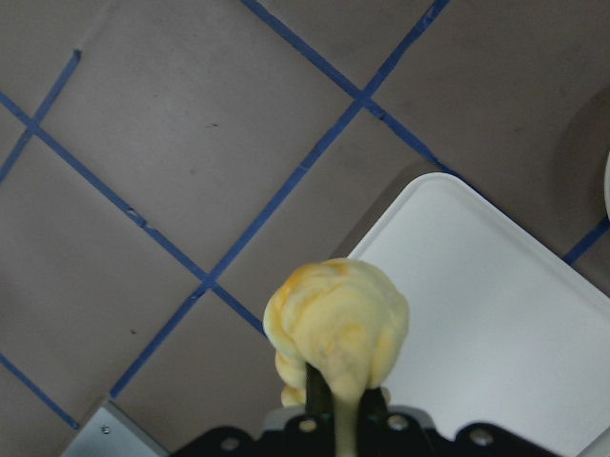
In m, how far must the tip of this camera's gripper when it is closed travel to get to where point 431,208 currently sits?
0.281

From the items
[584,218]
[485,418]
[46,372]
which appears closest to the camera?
[584,218]

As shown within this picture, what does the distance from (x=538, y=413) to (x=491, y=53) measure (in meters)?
0.341

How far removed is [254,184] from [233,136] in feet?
0.166

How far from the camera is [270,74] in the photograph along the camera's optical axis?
0.416 meters

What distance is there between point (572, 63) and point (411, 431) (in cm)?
38.4

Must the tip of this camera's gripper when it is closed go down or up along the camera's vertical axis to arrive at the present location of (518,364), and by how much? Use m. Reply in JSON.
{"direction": "down", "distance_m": 0.073}

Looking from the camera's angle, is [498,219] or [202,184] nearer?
[498,219]

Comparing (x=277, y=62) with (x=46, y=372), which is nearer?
(x=277, y=62)

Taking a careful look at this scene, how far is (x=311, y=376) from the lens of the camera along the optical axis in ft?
0.482

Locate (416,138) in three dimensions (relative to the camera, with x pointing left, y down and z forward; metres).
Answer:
(-0.097, -0.080, 0.405)

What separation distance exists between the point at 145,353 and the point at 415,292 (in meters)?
0.296

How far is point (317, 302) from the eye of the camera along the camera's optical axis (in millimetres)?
157

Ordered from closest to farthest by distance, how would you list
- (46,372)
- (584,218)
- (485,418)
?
1. (584,218)
2. (485,418)
3. (46,372)

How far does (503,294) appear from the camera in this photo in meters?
0.412

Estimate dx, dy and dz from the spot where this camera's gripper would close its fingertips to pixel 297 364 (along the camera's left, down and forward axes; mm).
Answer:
(16, -8, 5)

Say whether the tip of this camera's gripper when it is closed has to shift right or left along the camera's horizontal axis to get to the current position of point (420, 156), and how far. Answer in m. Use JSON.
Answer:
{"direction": "right", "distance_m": 0.091}

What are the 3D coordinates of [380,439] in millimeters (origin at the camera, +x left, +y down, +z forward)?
(-17, 53, 108)

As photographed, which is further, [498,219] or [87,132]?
[87,132]

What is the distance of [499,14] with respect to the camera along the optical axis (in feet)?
1.244

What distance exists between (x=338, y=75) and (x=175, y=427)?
0.412 meters

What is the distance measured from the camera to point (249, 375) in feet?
1.528

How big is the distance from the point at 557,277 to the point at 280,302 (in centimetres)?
33.3

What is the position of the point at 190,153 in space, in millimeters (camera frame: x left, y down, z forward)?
(120, -72, 439)

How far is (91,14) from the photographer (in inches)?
17.05

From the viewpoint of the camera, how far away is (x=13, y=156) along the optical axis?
469 mm

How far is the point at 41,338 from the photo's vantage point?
497 mm
